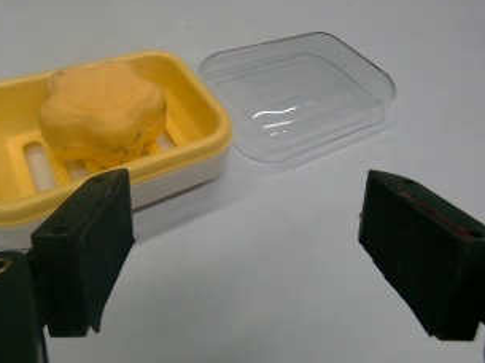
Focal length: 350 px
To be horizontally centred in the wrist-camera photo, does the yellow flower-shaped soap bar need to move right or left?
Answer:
Right
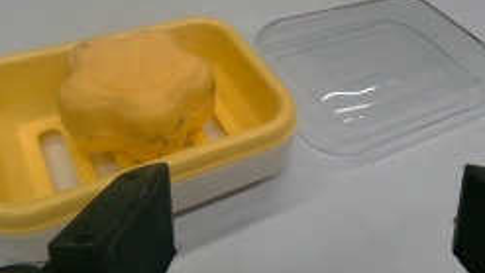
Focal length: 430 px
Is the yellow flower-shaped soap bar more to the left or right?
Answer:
Left
